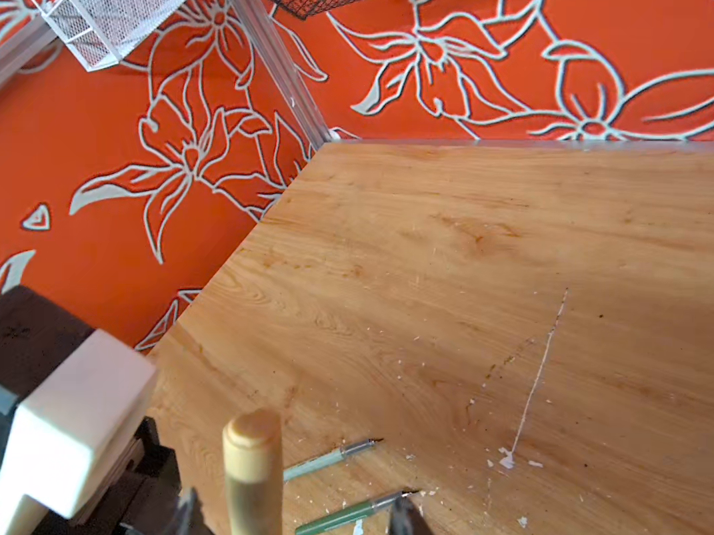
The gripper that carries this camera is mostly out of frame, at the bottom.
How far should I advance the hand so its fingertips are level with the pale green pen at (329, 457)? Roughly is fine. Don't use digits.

twenty-six centimetres

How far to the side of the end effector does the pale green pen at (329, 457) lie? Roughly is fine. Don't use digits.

four centimetres to the right

